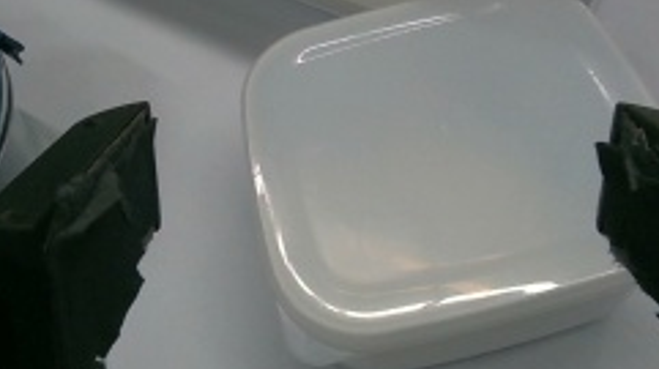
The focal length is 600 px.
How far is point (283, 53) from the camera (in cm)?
21.0
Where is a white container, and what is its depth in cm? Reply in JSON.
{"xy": [430, 105], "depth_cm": 19.1}
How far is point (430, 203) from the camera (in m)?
0.170
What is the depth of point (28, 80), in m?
0.312
